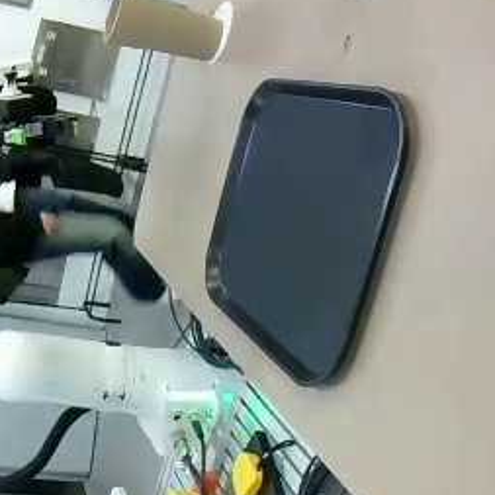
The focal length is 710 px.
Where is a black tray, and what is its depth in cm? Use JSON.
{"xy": [315, 173], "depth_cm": 66.3}
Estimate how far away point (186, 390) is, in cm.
110.8
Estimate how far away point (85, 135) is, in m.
4.08
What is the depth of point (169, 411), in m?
1.11
